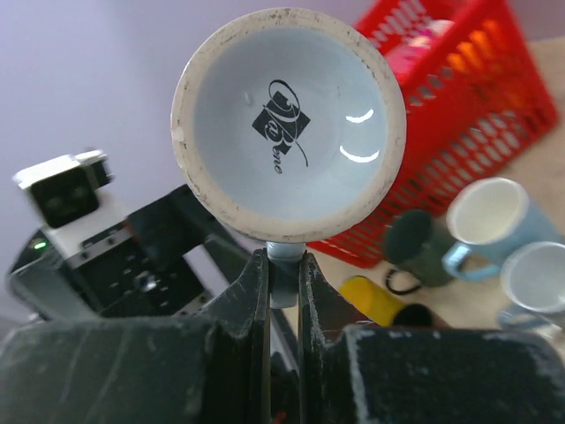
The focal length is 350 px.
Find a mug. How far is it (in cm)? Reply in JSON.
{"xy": [493, 218], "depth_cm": 40.2}
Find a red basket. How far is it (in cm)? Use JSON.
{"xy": [479, 105], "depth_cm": 44.2}
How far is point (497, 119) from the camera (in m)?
0.458
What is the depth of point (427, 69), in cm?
39.3
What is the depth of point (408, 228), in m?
0.516
